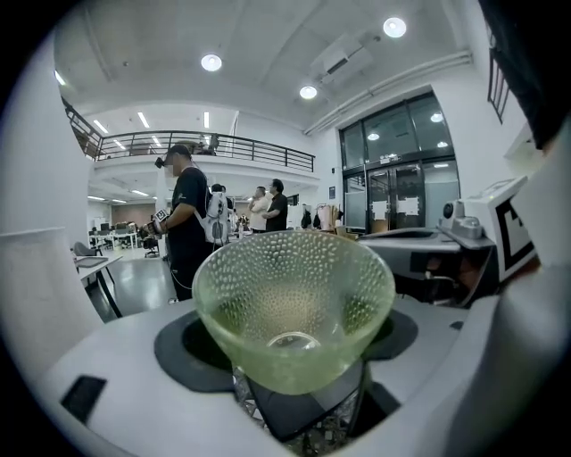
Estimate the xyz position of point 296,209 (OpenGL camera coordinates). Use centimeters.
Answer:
(37.3, 80.3, -569.9)

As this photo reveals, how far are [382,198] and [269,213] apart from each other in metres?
3.458

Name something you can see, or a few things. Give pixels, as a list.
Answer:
- cup (293,303)

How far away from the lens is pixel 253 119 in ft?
13.455

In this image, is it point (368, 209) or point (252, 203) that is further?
point (368, 209)

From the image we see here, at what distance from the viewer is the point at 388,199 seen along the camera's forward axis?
3.293 meters

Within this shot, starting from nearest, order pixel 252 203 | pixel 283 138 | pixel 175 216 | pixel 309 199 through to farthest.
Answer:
pixel 175 216, pixel 252 203, pixel 283 138, pixel 309 199

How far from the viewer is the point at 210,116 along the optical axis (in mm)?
4235

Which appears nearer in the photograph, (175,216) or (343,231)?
(175,216)

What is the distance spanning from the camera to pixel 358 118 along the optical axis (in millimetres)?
3544

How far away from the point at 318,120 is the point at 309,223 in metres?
4.219

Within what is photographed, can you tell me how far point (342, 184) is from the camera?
457.0cm

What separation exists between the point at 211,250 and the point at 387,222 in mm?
4231

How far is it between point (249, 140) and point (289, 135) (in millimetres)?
1769

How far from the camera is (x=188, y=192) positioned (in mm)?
690

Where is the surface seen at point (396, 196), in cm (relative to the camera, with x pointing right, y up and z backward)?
(298.9, 86.2, -307.8)

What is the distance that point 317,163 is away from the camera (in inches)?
204.79

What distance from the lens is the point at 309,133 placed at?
195.87 inches
